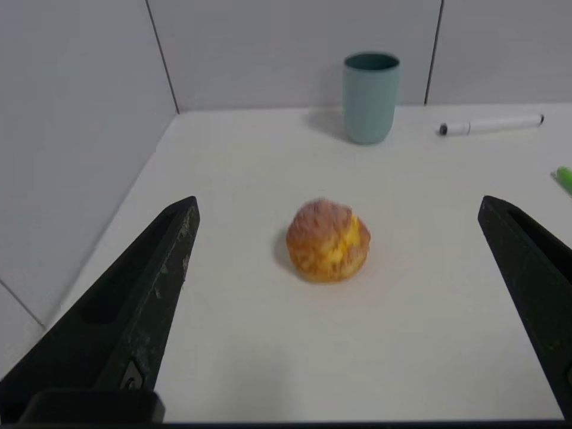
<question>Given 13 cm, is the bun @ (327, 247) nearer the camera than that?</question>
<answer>no</answer>
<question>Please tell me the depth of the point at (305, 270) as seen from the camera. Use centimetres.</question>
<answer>35.2</answer>
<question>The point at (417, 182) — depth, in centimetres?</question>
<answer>45.7</answer>
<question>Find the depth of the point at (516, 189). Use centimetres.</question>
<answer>43.4</answer>
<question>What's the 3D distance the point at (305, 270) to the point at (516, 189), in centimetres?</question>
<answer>27.6</answer>
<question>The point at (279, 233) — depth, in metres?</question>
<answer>0.413</answer>
